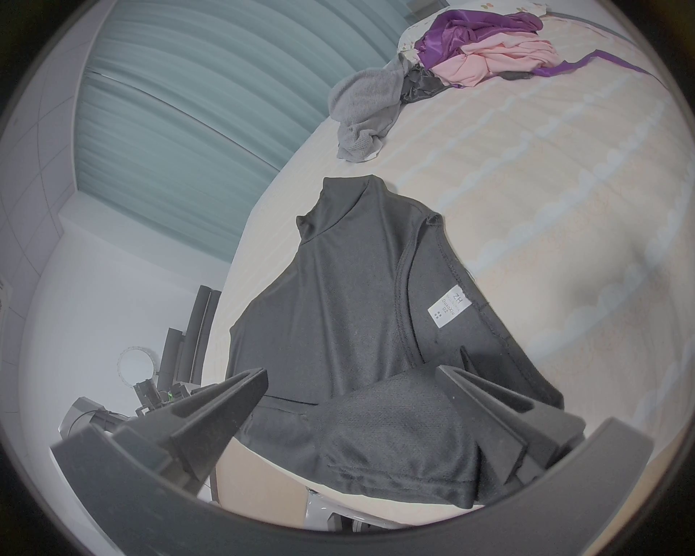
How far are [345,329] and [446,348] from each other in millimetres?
106

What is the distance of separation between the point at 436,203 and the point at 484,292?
10.5cm

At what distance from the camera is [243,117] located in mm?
1032

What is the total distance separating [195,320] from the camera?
181.2cm

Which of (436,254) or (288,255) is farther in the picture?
(288,255)

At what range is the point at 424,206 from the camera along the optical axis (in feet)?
0.593

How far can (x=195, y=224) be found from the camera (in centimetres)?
177.7

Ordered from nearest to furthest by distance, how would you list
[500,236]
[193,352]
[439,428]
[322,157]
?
[439,428] < [500,236] < [322,157] < [193,352]

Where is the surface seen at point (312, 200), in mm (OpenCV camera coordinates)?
(-81, -184, 422)

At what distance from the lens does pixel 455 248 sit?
14.8cm

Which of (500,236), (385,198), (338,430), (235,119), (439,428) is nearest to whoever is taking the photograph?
(439,428)

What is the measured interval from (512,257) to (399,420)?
0.487ft

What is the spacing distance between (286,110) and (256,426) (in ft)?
5.642

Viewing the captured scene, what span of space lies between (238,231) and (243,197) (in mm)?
474

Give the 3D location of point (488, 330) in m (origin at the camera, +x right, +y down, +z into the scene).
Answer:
(0.097, 0.036, 0.107)

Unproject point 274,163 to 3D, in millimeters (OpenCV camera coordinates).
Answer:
(-623, -984, 1390)

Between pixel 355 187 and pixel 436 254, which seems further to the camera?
pixel 355 187

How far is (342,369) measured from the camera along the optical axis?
0.179 metres

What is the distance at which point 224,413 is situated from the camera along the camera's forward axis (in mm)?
54

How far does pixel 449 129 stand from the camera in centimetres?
19.5

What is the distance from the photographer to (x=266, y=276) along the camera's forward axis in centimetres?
46.0

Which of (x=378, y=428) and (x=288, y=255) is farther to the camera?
(x=288, y=255)

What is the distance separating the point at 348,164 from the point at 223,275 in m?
2.547
